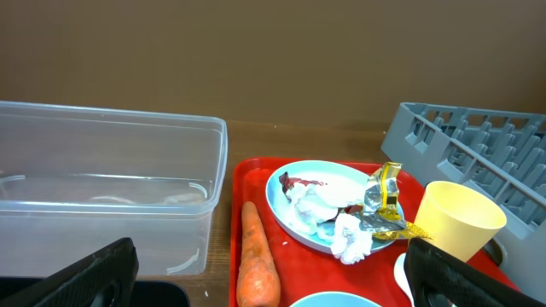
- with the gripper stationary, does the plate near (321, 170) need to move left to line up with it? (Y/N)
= Y
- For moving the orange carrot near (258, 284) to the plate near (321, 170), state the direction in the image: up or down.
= up
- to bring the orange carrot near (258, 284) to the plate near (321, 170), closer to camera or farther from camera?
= farther
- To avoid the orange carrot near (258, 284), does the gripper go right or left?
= right
